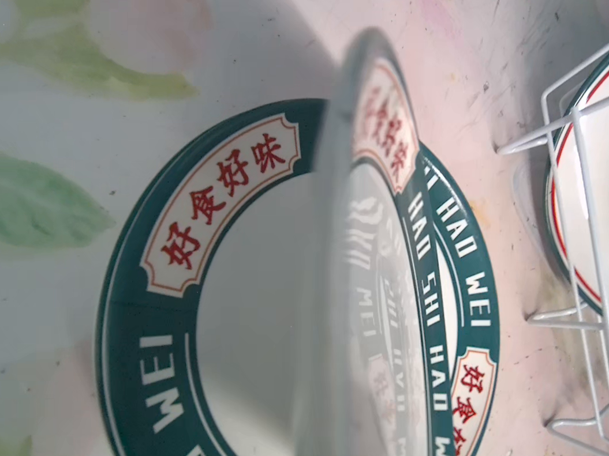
**If I'm looking through this camera, how far away is the surface at 213,91?**
Estimated at 17.4 cm.

**What's the depth to the surface at 220,57?**
Close to 17.8 cm.

**how far away is the surface at 130,57 from the camera in this shot**
About 16.2 cm.

**In this picture, how far from the camera is the surface at 481,320?**
Roughly 21.6 cm from the viewpoint.

**depth of the surface at 539,48**
Maybe 30.3 cm.

**camera to the surface at 242,444 distance pls**
I'd estimate 15.1 cm.

**Next, the distance between the surface at 213,91 and the surface at 130,57.**
Around 2.9 cm.

**What is the depth value of the surface at 471,108?**
Roughly 25.1 cm.

